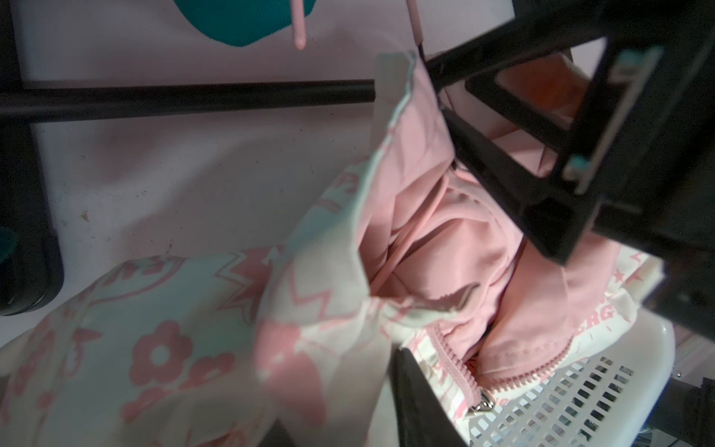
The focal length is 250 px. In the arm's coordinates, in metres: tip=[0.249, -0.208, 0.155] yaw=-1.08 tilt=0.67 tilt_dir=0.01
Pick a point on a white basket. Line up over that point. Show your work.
White basket: pixel (589, 407)
Going straight down, the gripper lands at: (306, 297)
Error right in the image ~ 0.236 m
Error up in the image ~ -0.090 m
Image right, in the arm's axes = (cos(yaw), sin(yaw)) = (cos(-1.08), sin(-1.08)) = (0.471, -0.882)
Image up, in the arm's axes = (-sin(yaw), cos(yaw)) = (0.882, 0.471)
Move = error right * image right + error up * image up = 0.236 * (0.471, -0.882) + (-0.090) * (0.882, 0.471) = (0.032, -0.251) m
Goal = tip + move = (0.249, -0.208) + (0.032, -0.251) = (0.281, -0.459) m
Length of the move = sqrt(0.032**2 + (-0.251)**2) = 0.253 m
Lined up to begin with (within 0.02 m)? 0.253 >= 0.02, so no
